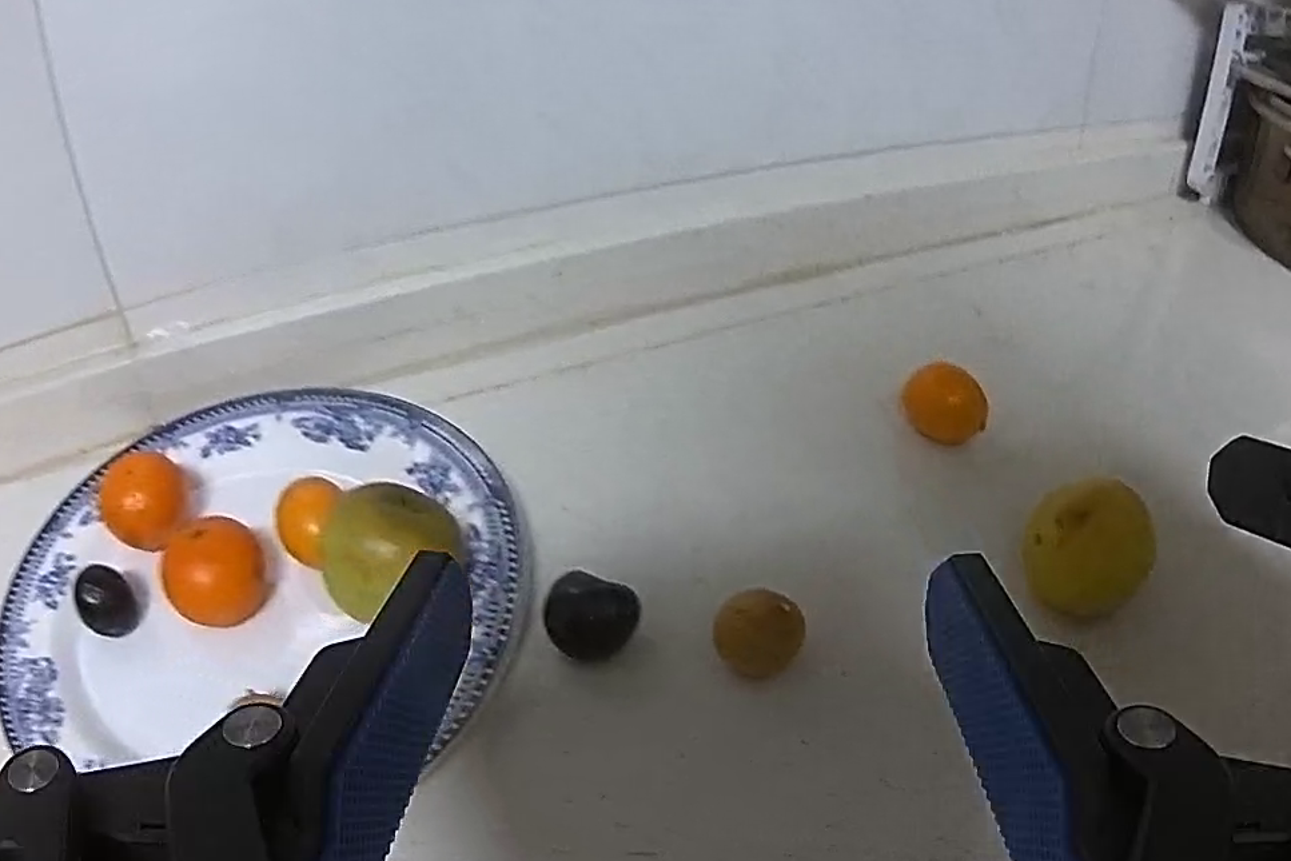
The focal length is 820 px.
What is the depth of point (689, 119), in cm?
39.5
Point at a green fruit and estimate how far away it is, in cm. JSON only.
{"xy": [381, 545], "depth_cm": 23.6}
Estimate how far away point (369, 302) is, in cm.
35.8
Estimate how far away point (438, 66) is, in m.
0.328
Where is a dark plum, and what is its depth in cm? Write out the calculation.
Position in the image: (592, 616)
Endpoints: (544, 603), (633, 634)
Apparent span = sqrt((633 - 544)^2 + (634 - 603)^2) = 94 px
Physical span: about 3.0 cm
Distance = focal length * physical span / apparent span = 820 * 3.0 / 94 = 26.2 cm
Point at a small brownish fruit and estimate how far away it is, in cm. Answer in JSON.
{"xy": [757, 633], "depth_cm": 24.0}
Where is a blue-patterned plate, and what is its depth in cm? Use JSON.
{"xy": [40, 650], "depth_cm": 21.8}
